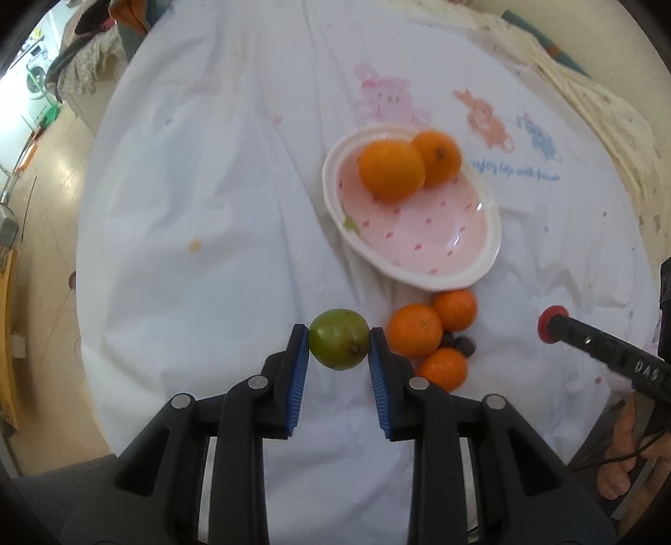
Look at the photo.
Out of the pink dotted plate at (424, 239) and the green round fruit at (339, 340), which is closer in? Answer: That's the green round fruit.
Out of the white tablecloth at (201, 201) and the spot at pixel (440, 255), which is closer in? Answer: That's the white tablecloth at (201, 201).
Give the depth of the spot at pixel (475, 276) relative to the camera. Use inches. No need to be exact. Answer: Maybe 8 in.
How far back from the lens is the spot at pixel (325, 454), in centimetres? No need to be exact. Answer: 16 cm.
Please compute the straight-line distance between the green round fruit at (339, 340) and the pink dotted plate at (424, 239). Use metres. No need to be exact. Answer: ~0.17 m
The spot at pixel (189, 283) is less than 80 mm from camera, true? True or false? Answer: False.
